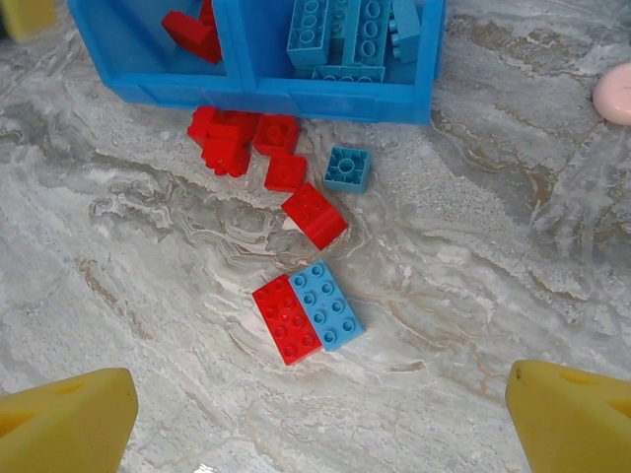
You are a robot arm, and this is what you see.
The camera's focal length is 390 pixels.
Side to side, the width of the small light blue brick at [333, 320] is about 3.0 cm.
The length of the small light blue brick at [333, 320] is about 6.4 cm.
